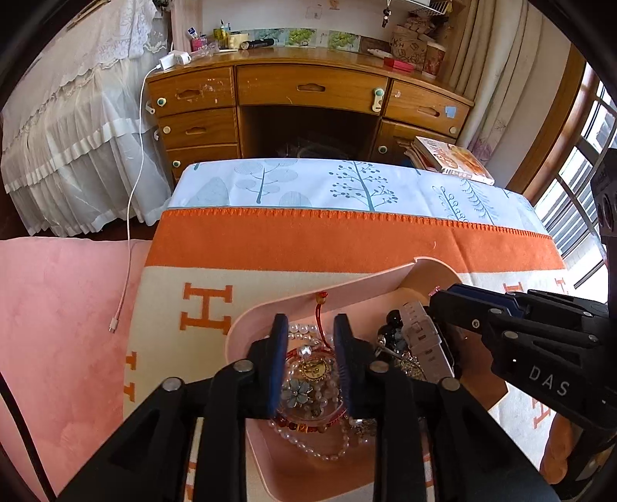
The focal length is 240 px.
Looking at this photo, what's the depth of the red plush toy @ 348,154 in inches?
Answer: Not in this picture
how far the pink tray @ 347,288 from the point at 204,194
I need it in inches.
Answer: 8 inches
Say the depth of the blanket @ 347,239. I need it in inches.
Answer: 9 inches
